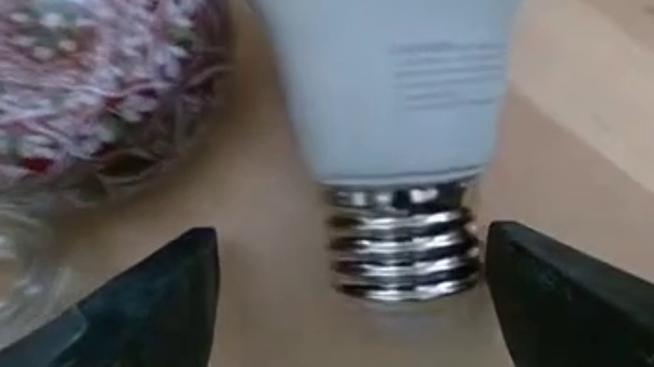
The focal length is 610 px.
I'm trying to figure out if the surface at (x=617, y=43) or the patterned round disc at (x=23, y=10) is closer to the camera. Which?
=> patterned round disc at (x=23, y=10)
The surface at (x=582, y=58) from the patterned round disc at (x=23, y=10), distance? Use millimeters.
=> 101
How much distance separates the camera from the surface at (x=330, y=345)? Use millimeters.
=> 114
